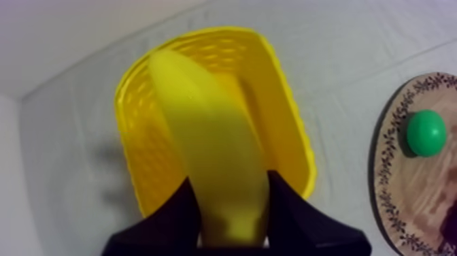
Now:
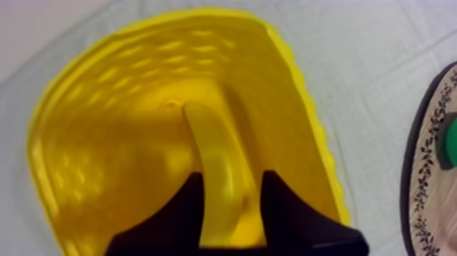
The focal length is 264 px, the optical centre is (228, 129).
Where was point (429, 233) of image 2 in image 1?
[394, 207]
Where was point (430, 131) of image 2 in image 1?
[392, 123]
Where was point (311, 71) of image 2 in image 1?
[301, 75]
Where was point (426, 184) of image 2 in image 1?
[389, 164]
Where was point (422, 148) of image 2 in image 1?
[385, 135]
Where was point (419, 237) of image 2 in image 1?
[384, 207]
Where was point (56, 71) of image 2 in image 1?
[121, 60]
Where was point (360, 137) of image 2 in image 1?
[334, 123]
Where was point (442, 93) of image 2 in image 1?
[404, 96]
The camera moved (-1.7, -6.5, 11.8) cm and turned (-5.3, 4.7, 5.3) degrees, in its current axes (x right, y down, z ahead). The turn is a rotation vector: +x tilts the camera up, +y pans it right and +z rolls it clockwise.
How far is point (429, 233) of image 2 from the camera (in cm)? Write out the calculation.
In image 1: (394, 207)
Lens distortion: too large to triangulate
Depth by eye ~ 22.9 cm
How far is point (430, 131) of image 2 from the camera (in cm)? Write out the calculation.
In image 1: (392, 123)
Lens distortion: too large to triangulate
Depth by eye ~ 23.3 cm
